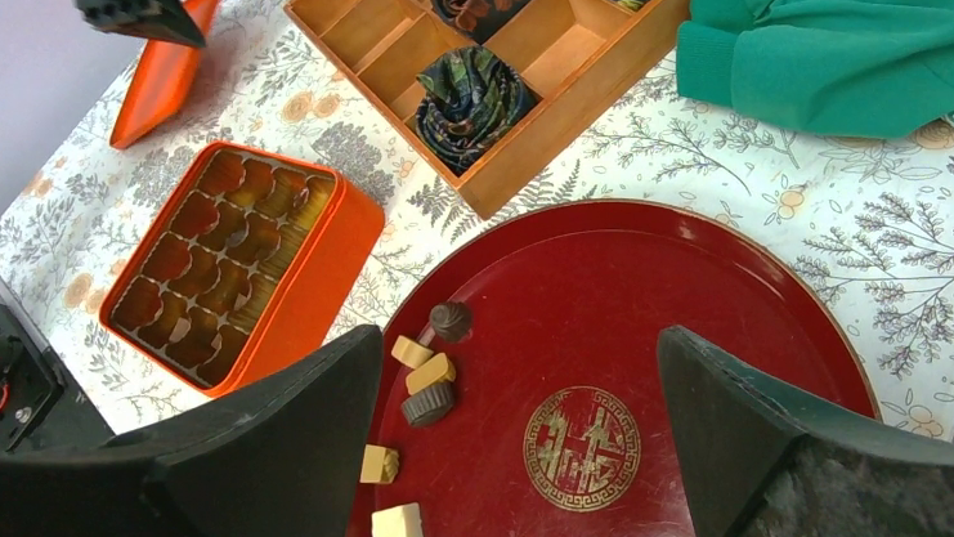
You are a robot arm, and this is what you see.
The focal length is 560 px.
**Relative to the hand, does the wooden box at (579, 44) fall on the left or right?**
I'm going with right.

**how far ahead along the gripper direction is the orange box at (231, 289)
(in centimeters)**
Close to 18.8 centimeters.

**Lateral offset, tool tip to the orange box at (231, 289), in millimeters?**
I'd say 230 millimeters to the left.

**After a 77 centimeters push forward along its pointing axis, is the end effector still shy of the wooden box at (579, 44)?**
no

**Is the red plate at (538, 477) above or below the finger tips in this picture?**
In the picture, the red plate at (538, 477) is below the finger tips.

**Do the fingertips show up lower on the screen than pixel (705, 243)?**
Yes.

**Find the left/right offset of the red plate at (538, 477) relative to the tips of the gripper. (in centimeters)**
About 1.0 centimeters to the right, I think.

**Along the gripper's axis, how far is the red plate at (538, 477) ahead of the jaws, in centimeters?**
The red plate at (538, 477): 3.3 centimeters.

